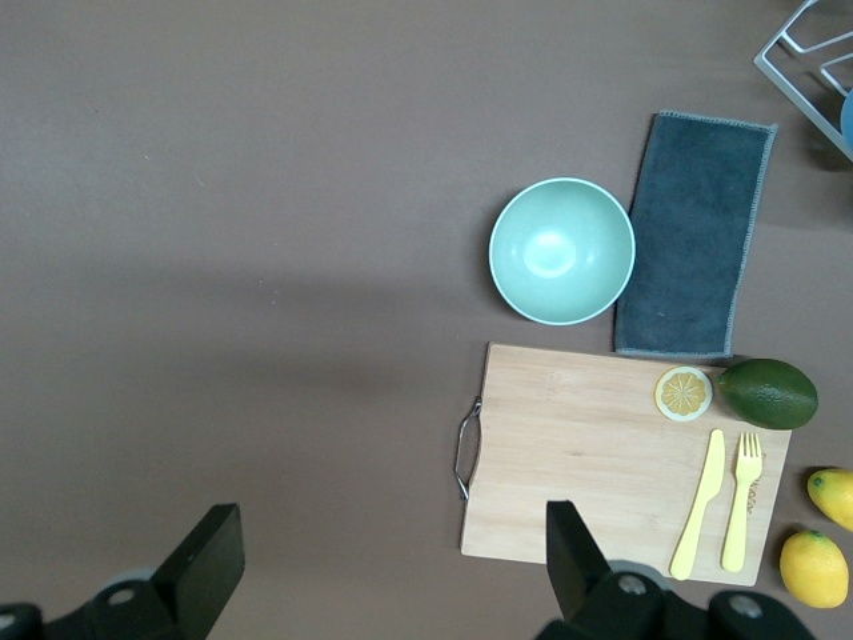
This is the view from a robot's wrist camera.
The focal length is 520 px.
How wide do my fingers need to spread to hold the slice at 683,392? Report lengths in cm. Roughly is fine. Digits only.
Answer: 6
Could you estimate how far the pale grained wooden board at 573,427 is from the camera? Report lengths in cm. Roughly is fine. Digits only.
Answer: 54
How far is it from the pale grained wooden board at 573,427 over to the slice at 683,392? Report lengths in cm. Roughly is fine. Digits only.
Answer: 12
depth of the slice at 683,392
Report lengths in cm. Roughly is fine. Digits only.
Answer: 53
